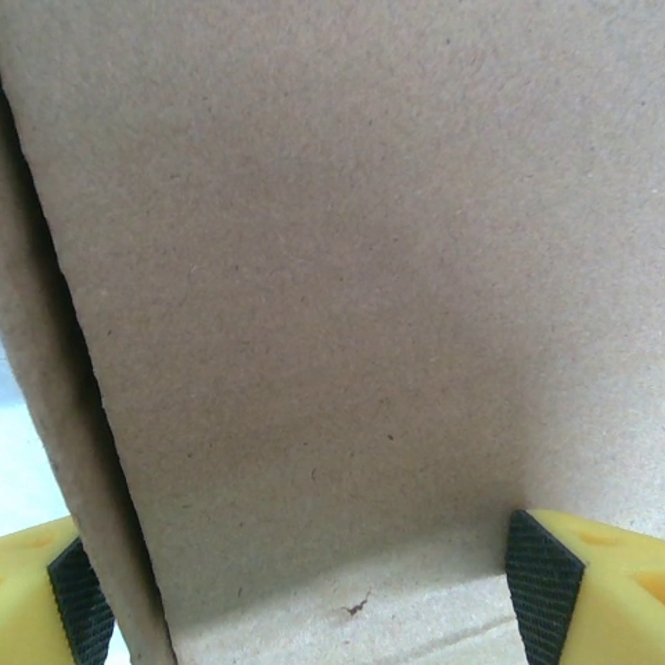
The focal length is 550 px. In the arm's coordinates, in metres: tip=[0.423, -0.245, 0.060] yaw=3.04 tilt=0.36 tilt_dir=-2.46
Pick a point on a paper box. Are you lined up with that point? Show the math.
Paper box: at (399, 306)
Going straight down, the gripper lands at: (312, 540)
Error right in the image ≈ 0.009 m
Error up in the image ≈ 0.042 m
Image right, in the arm's axes = (cos(yaw), sin(yaw)) = (cos(3.04), sin(3.04)) = (-0.995, 0.101)
Image up, in the arm's axes = (-sin(yaw), cos(yaw)) = (-0.101, -0.995)
Move = error right × image right + error up × image up = 0.009 × (-0.995, 0.101) + 0.042 × (-0.101, -0.995) = (-0.013, -0.041) m
Goal = tip + move = (0.423, -0.245) + (-0.013, -0.041) = (0.410, -0.286) m
Length of the move = √((-0.013)² + (-0.041)²) = 0.043 m
Lined up (within 0.02 m)? 0.043 ≥ 0.02, so no
